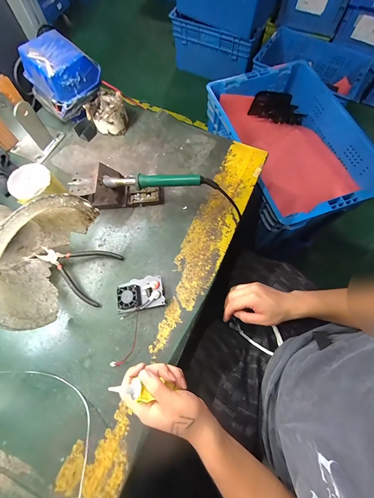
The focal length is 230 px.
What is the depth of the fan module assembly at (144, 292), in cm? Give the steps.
Edges: (117, 299), (163, 290)
Real size ≈ 9.0 cm
Size in the image = √((163 − 117)² + (299 − 290)²) = 47 px
Depth = focal length × real size ÷ size in the image = 230 × 9.0 ÷ 47 = 44.0 cm
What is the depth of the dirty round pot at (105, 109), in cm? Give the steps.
Edges: (105, 89), (106, 135)
Real size ≈ 11.2 cm
Size in the image = √((106 − 105)² + (135 − 89)²) = 46 px
Depth = focal length × real size ÷ size in the image = 230 × 11.2 ÷ 46 = 56.0 cm
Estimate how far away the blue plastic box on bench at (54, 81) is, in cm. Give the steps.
Edges: (22, 44), (88, 102)
Real size ≈ 20.1 cm
Size in the image = √((88 − 22)² + (102 − 44)²) = 88 px
Depth = focal length × real size ÷ size in the image = 230 × 20.1 ÷ 88 = 52.5 cm
